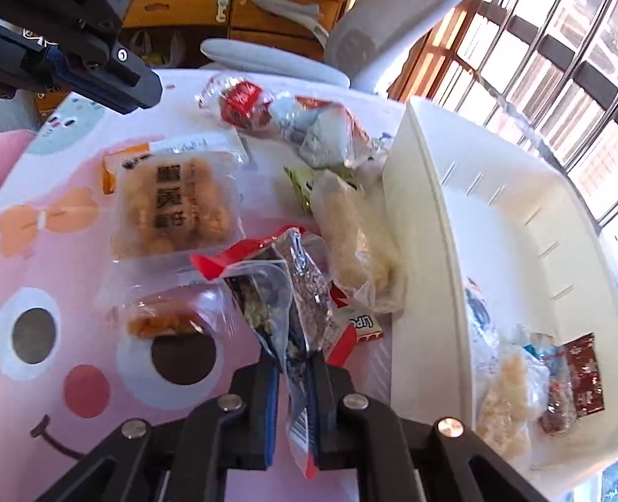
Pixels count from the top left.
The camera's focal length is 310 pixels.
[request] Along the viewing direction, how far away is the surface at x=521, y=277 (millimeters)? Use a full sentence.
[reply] Measured from the camera, the surface at x=521, y=277 is 284mm away.
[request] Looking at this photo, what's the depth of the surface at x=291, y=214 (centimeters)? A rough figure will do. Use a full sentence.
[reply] The depth of the surface at x=291, y=214 is 25cm.
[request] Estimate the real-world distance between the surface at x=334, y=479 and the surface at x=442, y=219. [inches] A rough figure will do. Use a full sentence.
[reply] The actual distance between the surface at x=334, y=479 and the surface at x=442, y=219 is close to 6in.
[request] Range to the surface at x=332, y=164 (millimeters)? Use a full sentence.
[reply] In camera coordinates, the surface at x=332, y=164 has a depth of 257mm.
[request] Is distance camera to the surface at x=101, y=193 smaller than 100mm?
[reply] no
